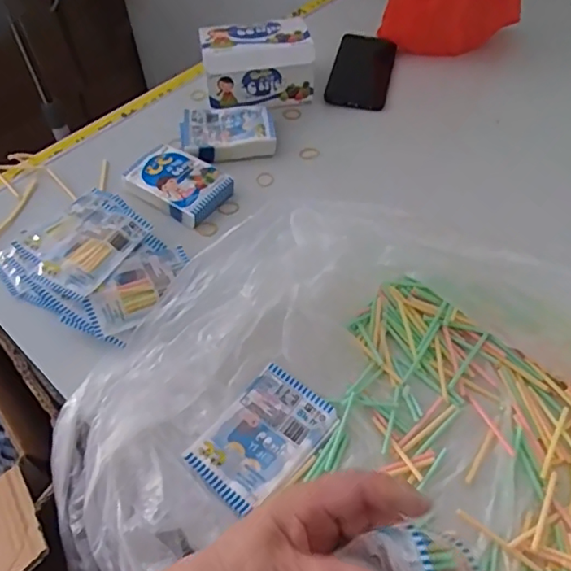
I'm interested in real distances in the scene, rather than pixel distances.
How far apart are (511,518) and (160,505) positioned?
0.808ft

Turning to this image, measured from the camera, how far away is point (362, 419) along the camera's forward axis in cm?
43.3

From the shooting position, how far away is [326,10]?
2.793 ft

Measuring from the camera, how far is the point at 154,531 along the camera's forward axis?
14.73 inches

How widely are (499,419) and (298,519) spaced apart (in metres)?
0.22

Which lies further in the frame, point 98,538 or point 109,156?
point 109,156

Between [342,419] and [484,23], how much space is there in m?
0.58

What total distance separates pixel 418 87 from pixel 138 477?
56.8cm

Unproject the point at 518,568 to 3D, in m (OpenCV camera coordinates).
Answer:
(0.159, 0.193, 0.374)

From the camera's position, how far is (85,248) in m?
0.51

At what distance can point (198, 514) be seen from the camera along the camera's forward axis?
0.39m

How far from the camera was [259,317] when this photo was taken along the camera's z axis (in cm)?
45.7

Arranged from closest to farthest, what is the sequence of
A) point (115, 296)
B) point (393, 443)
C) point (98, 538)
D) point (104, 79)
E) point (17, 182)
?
point (98, 538) < point (393, 443) < point (115, 296) < point (17, 182) < point (104, 79)

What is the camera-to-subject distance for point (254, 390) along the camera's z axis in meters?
0.45

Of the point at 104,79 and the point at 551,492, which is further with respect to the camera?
the point at 104,79

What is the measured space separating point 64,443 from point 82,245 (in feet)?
0.59

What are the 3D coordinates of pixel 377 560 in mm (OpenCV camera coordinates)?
(52, 154, 308)

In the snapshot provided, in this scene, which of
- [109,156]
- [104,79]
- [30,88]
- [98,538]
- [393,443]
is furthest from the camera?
[104,79]

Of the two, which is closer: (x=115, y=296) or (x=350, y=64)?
(x=115, y=296)

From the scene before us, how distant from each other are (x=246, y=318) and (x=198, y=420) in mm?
90

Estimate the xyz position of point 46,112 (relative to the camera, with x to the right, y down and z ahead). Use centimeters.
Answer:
(-56.5, -40.9, 130.1)

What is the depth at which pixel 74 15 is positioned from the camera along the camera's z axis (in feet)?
4.00

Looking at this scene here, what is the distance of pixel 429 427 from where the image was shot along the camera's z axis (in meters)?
0.43
